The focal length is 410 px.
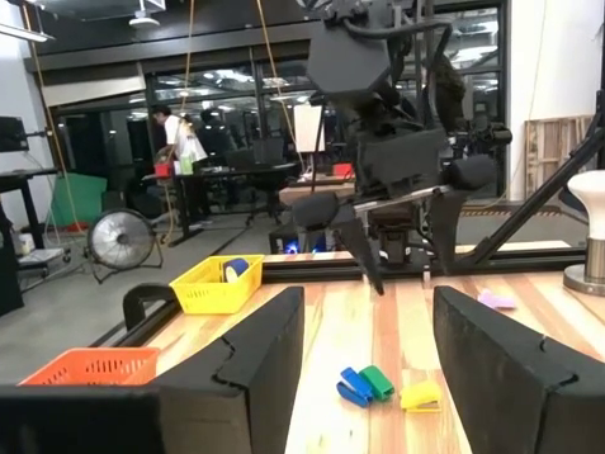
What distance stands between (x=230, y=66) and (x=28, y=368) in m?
3.634

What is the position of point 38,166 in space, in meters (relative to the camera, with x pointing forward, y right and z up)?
(3.928, -2.402, 0.551)

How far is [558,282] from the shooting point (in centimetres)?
63.3

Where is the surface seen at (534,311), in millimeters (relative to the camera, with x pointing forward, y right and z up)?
(551, 327, -119)

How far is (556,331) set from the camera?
49.2 cm

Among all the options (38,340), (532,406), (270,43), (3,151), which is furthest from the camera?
(270,43)

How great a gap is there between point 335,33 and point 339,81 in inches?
1.49

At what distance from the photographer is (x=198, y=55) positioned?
4773 mm

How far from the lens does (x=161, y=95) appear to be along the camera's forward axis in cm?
489.0

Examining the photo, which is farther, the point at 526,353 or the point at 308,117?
the point at 308,117

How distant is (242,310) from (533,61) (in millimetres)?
4601

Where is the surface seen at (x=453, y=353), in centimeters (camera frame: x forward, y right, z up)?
(8.9, 3.4, -2.8)

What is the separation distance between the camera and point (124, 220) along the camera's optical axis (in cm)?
361.7

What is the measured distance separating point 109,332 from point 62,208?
3039 millimetres

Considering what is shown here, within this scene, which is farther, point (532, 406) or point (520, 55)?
point (520, 55)

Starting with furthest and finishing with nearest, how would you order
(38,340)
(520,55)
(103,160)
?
(103,160)
(520,55)
(38,340)

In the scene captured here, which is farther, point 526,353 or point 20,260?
point 20,260

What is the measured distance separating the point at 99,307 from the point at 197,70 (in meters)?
2.936

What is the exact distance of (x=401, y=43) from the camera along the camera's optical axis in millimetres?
332

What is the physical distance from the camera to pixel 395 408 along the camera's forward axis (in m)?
0.392

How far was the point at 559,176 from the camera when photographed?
2.124 feet

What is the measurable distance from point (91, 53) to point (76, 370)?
17.487ft

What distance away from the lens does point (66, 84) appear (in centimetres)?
492.4
